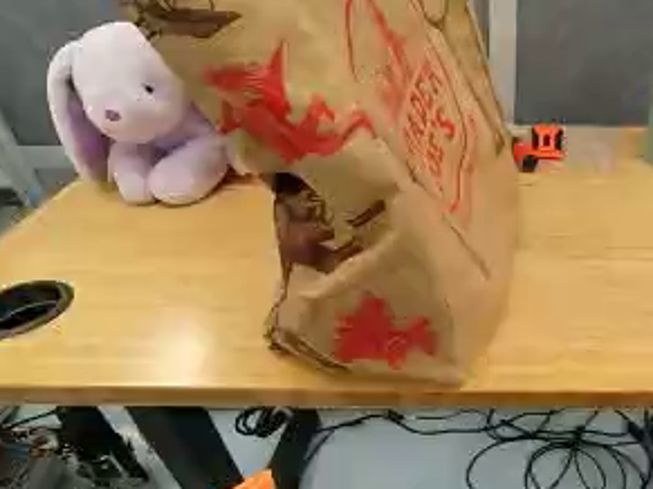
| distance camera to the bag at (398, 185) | 33.8 centimetres |
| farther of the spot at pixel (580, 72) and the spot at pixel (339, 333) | the spot at pixel (580, 72) |
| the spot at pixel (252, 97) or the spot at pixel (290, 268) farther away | the spot at pixel (290, 268) |
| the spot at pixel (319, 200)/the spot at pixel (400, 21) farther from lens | the spot at pixel (400, 21) |
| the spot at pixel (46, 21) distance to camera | 107.3 centimetres |
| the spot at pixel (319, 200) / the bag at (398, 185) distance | 4.8 centimetres |
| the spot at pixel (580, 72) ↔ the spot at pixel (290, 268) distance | 70.1 centimetres |
